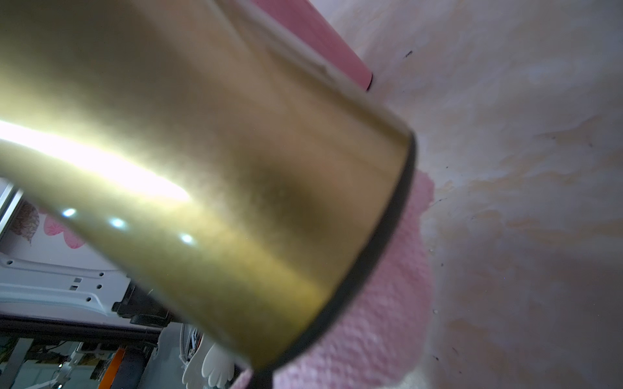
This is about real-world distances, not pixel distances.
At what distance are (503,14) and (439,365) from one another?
0.283 metres

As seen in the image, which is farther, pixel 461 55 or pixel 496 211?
pixel 461 55

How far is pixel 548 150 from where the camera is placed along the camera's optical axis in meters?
0.141

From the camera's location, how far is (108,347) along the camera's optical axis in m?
0.659

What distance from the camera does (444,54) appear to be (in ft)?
0.781

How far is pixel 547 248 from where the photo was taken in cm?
12.5

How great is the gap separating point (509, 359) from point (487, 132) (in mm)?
144

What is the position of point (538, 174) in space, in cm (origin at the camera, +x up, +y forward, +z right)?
(0.8, 14.0, 15.2)

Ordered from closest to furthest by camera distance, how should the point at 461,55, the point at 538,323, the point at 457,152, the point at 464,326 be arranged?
1. the point at 538,323
2. the point at 464,326
3. the point at 457,152
4. the point at 461,55

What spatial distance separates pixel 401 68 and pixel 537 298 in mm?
261

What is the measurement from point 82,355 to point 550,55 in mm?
1136

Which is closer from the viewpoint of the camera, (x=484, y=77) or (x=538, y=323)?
(x=538, y=323)

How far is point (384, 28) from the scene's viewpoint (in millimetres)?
356

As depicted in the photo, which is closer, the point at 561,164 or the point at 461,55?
the point at 561,164

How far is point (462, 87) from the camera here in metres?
0.206

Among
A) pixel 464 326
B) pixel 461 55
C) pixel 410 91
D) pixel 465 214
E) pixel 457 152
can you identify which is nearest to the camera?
pixel 464 326

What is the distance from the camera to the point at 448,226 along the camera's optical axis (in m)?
0.170

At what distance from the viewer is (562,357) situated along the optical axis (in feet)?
0.353

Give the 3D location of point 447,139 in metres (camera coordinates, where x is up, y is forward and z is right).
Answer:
(0.041, 0.198, 0.131)

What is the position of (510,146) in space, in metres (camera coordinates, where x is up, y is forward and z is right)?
(0.027, 0.158, 0.151)

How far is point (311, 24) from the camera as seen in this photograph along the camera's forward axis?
0.861ft

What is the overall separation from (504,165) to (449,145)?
45 mm
